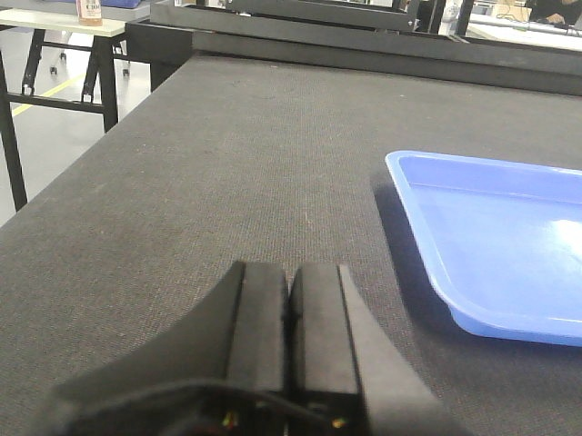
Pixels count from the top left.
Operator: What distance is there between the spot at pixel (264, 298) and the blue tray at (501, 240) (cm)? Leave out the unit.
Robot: 36.7
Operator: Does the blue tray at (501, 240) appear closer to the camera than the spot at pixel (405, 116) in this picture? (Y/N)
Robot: Y
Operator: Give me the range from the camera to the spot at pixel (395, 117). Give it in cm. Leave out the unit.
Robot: 69.2
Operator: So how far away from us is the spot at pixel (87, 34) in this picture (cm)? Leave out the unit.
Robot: 119.4
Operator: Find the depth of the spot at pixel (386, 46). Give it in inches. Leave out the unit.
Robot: 36.8
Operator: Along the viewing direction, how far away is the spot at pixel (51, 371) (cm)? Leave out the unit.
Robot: 24.0
